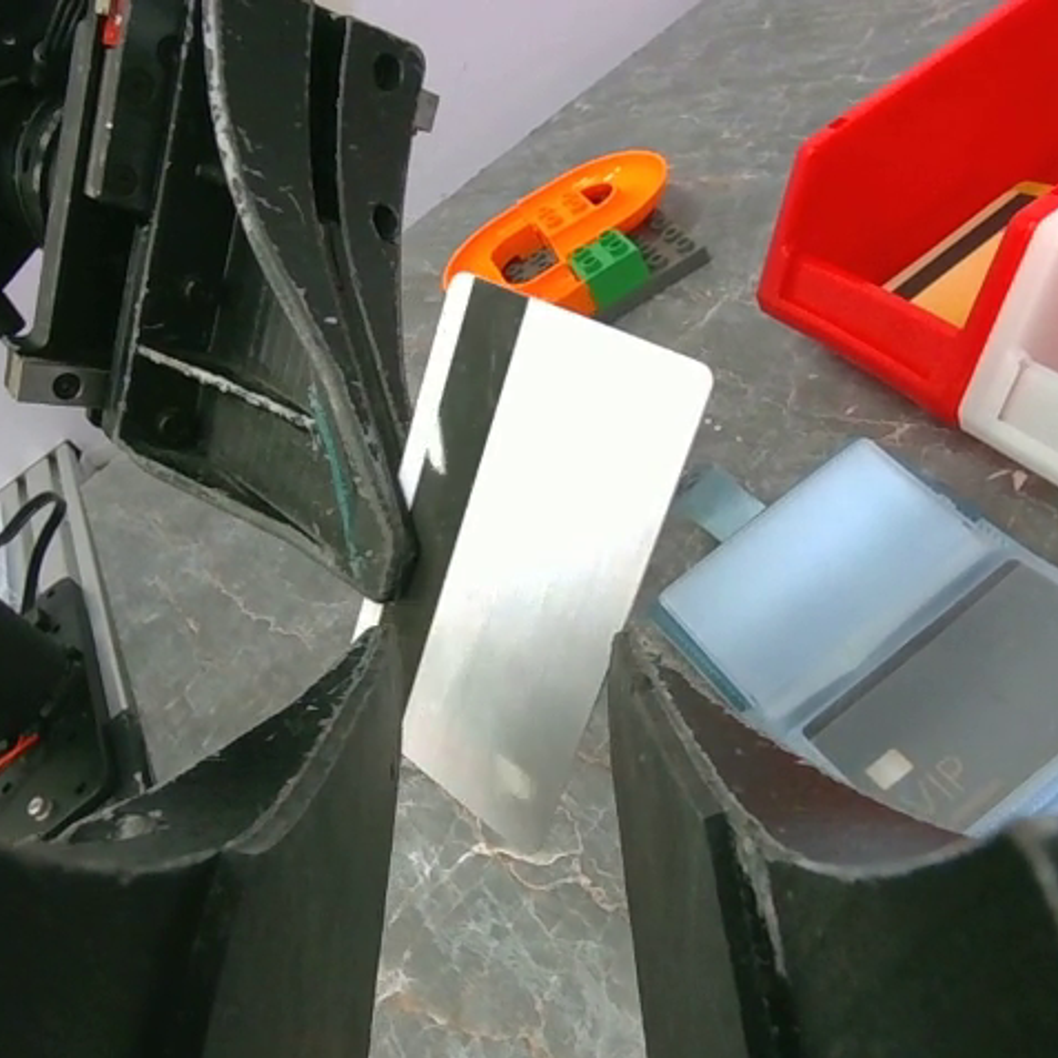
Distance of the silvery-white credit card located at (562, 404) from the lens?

Roughly 14.9 centimetres.

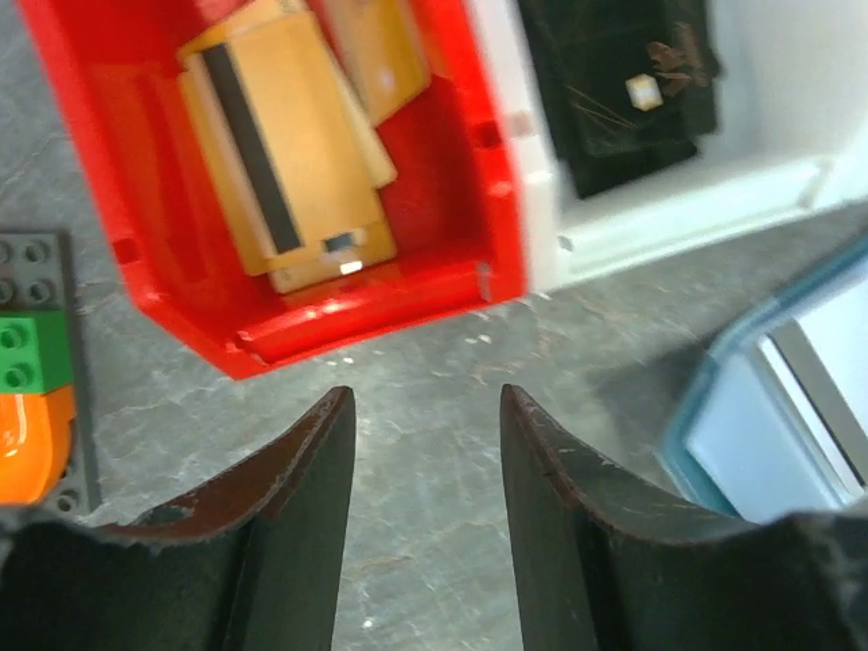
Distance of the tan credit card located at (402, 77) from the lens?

Roughly 22.5 centimetres.

